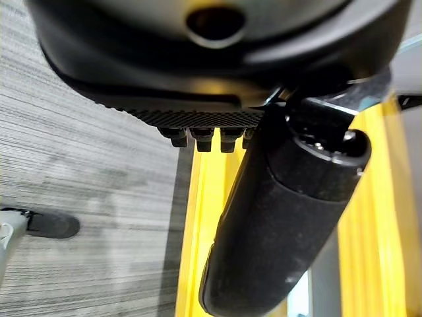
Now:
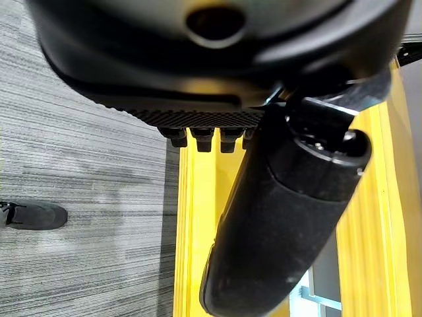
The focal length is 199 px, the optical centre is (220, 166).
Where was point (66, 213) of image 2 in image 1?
[79, 223]
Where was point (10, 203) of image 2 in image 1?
[30, 211]
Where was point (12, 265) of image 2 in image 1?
[22, 270]
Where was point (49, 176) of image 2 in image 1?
[66, 187]
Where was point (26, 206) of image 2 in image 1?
[43, 214]
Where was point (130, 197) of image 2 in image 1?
[140, 210]
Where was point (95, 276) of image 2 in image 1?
[99, 287]
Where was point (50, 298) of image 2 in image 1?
[55, 306]
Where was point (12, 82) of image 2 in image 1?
[42, 97]
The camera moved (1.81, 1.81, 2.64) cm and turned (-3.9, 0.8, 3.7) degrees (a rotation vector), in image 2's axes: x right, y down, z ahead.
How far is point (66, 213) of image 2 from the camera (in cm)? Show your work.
Match in image 1: (79, 223)
Lens distortion: small
With the camera's turn undone = (79, 223) rotated by (3.9, -0.8, -3.7) degrees = (81, 218)
Disparity in x = 81 - 66 = 15 px
Pixels from centre = 81 - 220 = -139 px
Depth = (focal length · move right - pixels from centre · move ahead) / disparity = (199 · 1.81 - (-139) · 2.64) / 15 = (360.19 - (-366.96)) / 15 = 727.15 / 15 = 48.5 cm
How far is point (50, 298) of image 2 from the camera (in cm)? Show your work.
Match in image 1: (55, 306)
Lens distortion: small
With the camera's turn undone = (55, 306) rotated by (3.9, -0.8, -3.7) degrees = (67, 298)
Disparity in x = 67 - 50 = 17 px
Pixels from centre = 67 - 220 = -153 px
Depth = (focal length · move right - pixels from centre · move ahead) / disparity = (199 · 1.81 - (-153) · 2.64) / 17 = (360.19 - (-403.92)) / 17 = 764.11 / 17 = 44.9 cm
